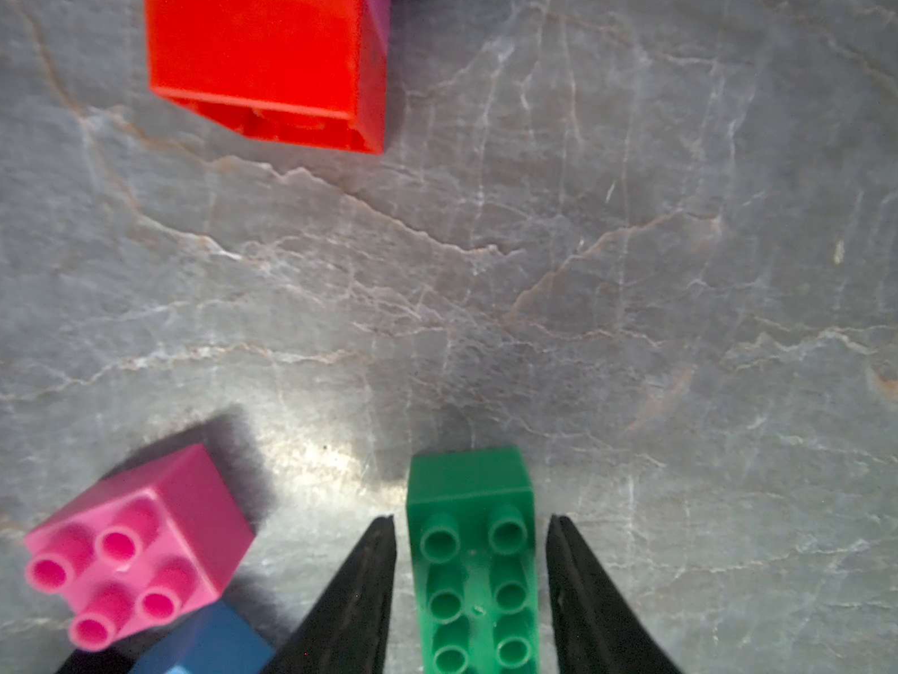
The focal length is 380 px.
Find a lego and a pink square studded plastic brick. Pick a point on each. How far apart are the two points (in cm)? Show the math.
Lego: pixel (471, 491), depth ≈ 9.1 cm
Pink square studded plastic brick: pixel (140, 550), depth ≈ 8.4 cm
Gap in the image plane ≈ 7.4 cm
Depth gap = 9.1 − 8.4 = 0.7 cm
Total distance = √(gap in the image plane² + depth gap²) = √(7.4² + 0.7²) = 7.4 cm
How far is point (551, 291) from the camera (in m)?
0.101
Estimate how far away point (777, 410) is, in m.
0.115
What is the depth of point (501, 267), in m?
0.099
